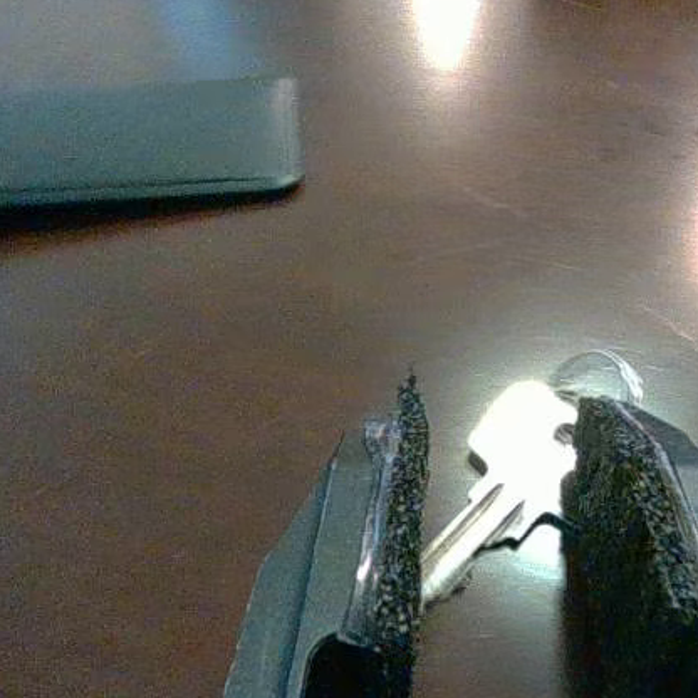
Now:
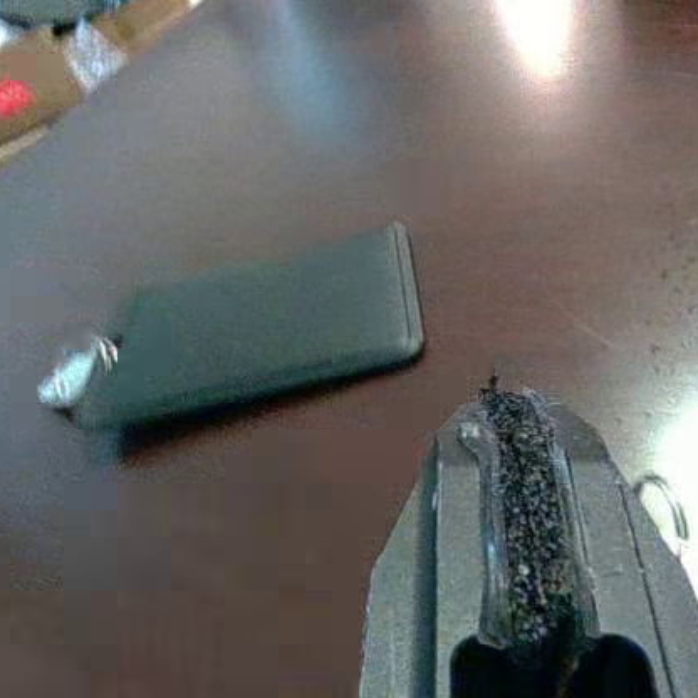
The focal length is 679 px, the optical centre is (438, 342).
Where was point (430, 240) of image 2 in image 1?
[318, 99]
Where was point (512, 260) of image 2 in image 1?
[400, 127]
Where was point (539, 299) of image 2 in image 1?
[422, 161]
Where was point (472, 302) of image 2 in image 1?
[354, 155]
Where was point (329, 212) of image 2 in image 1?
[213, 58]
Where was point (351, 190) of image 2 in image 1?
[241, 44]
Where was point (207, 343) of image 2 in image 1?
[51, 146]
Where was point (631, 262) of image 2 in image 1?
[516, 144]
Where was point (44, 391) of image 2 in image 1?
out of view
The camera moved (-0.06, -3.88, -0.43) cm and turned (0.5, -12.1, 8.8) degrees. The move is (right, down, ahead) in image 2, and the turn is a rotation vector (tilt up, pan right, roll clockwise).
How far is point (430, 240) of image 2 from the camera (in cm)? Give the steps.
Match in image 1: (318, 99)
Lens distortion: small
With the camera's turn undone = (318, 99) rotated by (-0.5, 12.1, -8.8) degrees = (428, 120)
Parallax in y = 120 - 240 = -120 px
Pixels from centre = 120 - 342 = -222 px
Depth = (focal length * move down - pixels from centre * move ahead) / parallax = (679 * (-3.88) - (-222) * (-0.43)) / (-120) = (-2634.52 - 95.46) / (-120) = -2729.98 / (-120) = 22.7 cm
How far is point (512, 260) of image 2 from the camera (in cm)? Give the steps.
Match in image 1: (400, 127)
Lens distortion: small
With the camera's turn undone = (400, 127) rotated by (-0.5, 12.1, -8.8) degrees = (511, 130)
Parallax in y = 130 - 260 = -130 px
Pixels from centre = 130 - 342 = -212 px
Depth = (focal length * move down - pixels from centre * move ahead) / parallax = (679 * (-3.88) - (-212) * (-0.43)) / (-130) = (-2634.52 - 91.16) / (-130) = -2725.68 / (-130) = 21.0 cm
